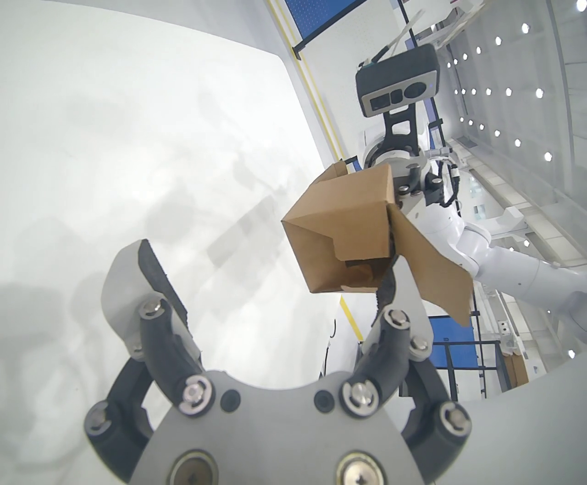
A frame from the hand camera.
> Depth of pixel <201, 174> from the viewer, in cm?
26.8 cm
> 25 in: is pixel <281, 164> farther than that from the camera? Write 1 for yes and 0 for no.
0
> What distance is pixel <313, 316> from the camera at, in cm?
43.5 cm
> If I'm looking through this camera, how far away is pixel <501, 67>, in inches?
149.7 in
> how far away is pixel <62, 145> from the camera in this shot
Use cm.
15.7 cm
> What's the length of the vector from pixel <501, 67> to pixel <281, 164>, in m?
6.477 m
